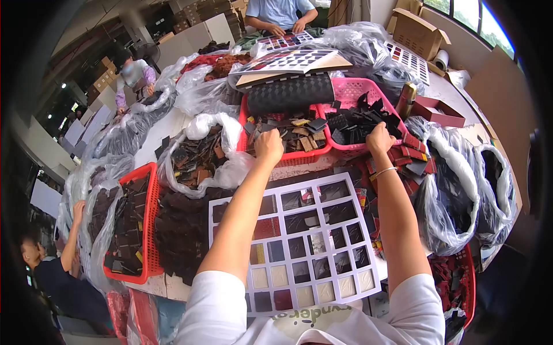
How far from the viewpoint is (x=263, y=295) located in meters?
0.359

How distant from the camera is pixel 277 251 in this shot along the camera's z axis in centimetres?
41.2

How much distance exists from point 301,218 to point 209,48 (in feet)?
5.321

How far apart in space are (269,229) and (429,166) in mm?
511

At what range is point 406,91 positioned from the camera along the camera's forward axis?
0.482 m

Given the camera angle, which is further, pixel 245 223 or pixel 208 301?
pixel 245 223

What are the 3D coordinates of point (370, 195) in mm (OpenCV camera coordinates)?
(281, 62, 451)

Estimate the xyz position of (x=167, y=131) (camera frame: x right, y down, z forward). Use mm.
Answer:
(-603, -244, 860)

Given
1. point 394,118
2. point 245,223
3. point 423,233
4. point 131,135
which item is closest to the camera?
point 245,223

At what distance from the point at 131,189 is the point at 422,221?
3.358 feet

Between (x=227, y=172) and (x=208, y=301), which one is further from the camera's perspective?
(x=227, y=172)

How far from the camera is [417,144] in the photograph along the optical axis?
1.321 ft

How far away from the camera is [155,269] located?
1.380 feet

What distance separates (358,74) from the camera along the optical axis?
0.667m

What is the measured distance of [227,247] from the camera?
0.793ft

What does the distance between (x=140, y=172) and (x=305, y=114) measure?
695mm

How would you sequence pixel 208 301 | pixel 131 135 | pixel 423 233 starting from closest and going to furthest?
1. pixel 208 301
2. pixel 423 233
3. pixel 131 135

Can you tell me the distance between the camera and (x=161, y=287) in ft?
1.489

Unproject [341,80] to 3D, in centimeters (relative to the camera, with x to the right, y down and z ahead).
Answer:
(30.0, -40.7, 65.1)

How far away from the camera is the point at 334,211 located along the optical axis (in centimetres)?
44.0

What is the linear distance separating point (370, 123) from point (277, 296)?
56.3cm

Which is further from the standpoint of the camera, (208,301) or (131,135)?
(131,135)

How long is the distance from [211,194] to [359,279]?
482 mm
